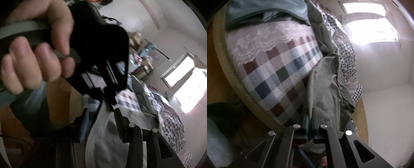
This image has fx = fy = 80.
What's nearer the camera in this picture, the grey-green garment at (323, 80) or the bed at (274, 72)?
The bed
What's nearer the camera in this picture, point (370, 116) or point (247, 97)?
Point (247, 97)
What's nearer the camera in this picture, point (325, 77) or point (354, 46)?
Point (325, 77)
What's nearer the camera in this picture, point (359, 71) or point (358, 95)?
Point (358, 95)
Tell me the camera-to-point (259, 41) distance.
4.3 inches
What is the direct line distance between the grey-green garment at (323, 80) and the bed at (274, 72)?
7.1 inches
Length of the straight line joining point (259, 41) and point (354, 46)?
62.4 inches
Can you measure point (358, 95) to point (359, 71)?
26.3 inches
